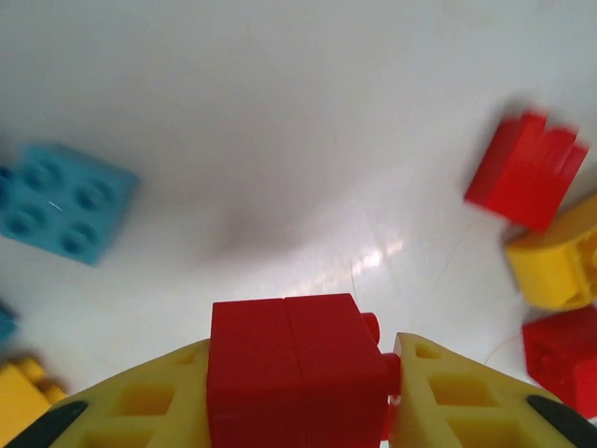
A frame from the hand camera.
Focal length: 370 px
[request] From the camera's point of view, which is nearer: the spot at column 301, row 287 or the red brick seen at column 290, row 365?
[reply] The red brick seen at column 290, row 365 is in front.
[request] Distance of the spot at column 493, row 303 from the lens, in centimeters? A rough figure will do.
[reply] That's 17 cm.
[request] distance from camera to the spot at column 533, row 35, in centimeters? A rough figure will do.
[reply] Around 14 cm.
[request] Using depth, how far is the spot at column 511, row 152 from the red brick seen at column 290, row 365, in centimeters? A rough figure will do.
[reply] Looks like 12 cm.
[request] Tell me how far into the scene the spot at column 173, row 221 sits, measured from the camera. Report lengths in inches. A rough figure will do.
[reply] The depth is 6 in.
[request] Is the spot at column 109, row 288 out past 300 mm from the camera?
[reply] no
